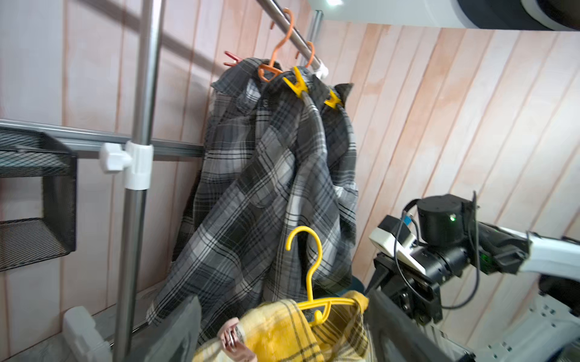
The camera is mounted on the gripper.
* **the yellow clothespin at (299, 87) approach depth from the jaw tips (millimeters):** 278
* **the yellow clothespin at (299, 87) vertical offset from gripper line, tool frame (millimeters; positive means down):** -73
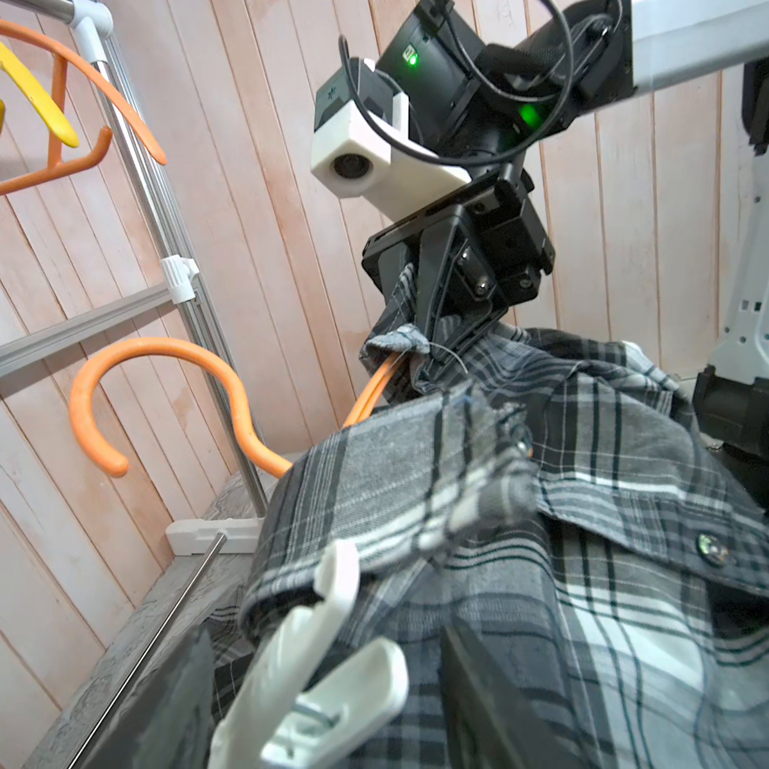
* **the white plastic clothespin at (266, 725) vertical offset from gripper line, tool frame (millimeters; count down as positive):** +3
